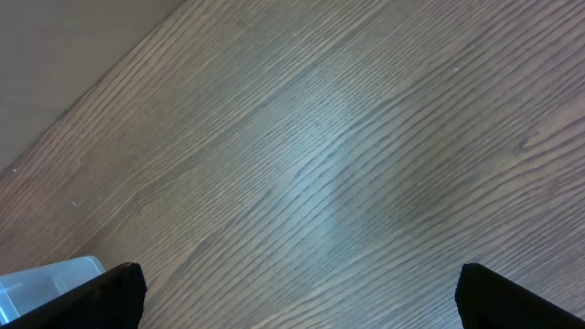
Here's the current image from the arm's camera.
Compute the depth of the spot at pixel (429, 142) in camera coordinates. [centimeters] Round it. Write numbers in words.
Thirty-five centimetres
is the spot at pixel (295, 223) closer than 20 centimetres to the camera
No
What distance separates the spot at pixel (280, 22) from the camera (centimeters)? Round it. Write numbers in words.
Thirty-eight centimetres
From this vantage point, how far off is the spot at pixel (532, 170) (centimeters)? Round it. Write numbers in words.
Thirty-three centimetres
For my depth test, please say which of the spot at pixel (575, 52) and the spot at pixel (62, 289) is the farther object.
The spot at pixel (62, 289)
